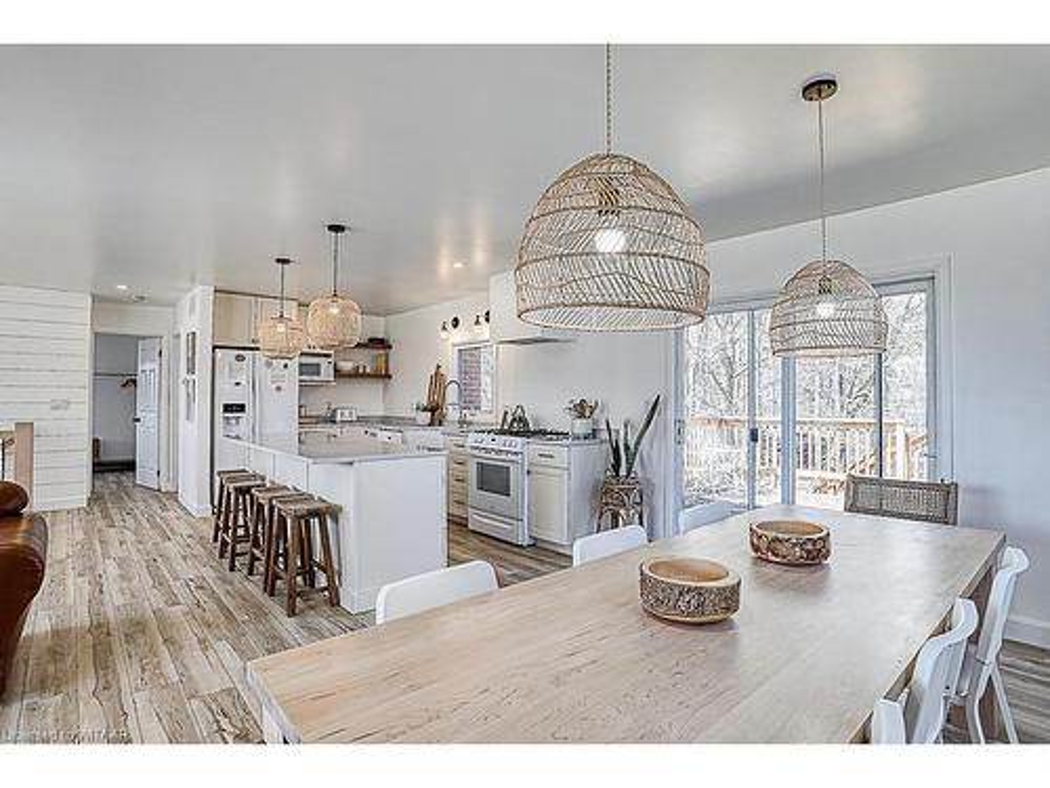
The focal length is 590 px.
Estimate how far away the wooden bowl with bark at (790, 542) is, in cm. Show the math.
Endpoints: (749, 542), (831, 542)
Real size ≈ 26.9 cm
Apparent size = 831 - 749 = 82 px
Distance = focal length · real size / apparent size = 590 · 26.9 / 82 = 193.5 cm
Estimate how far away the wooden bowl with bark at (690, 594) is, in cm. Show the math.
Endpoints: (638, 588), (740, 593)
Real size ≈ 24.6 cm
Apparent size = √((740 - 638)² + (593 - 588)²) = 102 px
Distance = focal length · real size / apparent size = 590 · 24.6 / 102 = 142.3 cm
